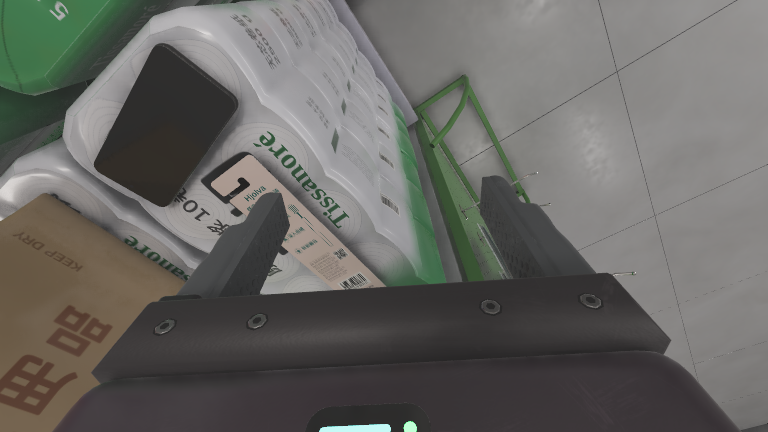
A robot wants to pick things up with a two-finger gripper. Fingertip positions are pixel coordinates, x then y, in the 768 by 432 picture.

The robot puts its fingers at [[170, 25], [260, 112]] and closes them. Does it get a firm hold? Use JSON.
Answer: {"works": false, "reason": "slips"}

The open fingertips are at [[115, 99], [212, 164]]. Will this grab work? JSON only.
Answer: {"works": true}

